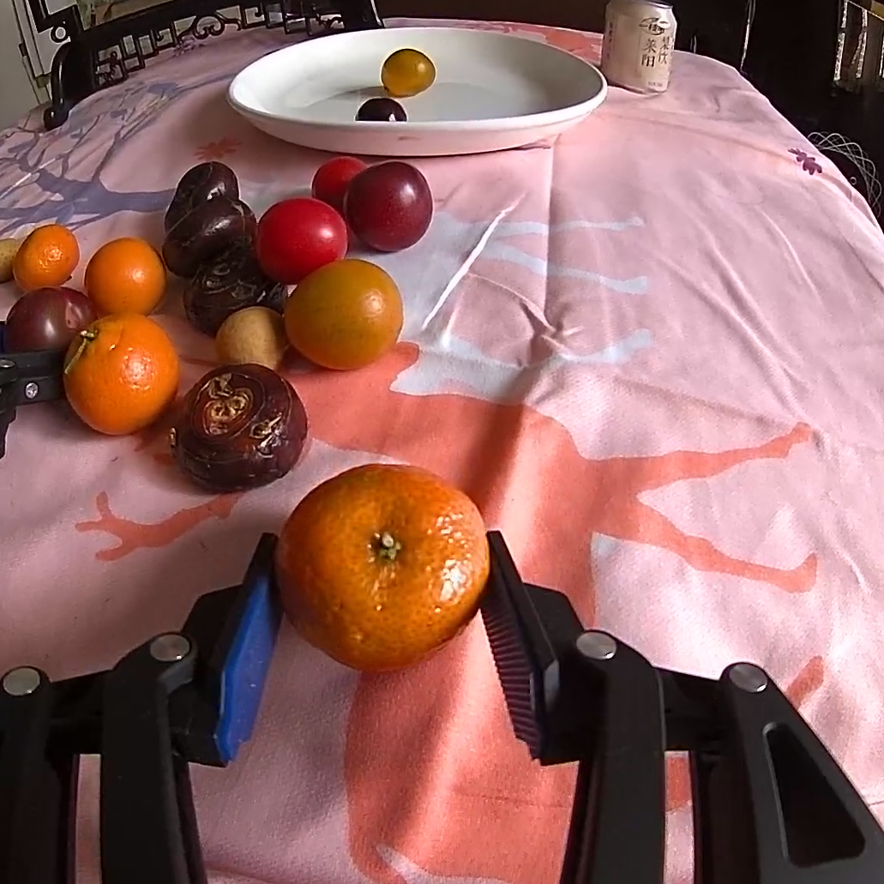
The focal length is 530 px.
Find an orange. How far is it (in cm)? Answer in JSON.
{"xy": [381, 559], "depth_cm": 9.6}
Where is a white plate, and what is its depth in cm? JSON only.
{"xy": [504, 91], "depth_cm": 33.5}
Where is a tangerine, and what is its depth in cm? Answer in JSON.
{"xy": [123, 280], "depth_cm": 18.6}
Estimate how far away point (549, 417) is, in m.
0.155
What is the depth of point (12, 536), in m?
0.142
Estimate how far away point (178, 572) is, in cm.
13.5
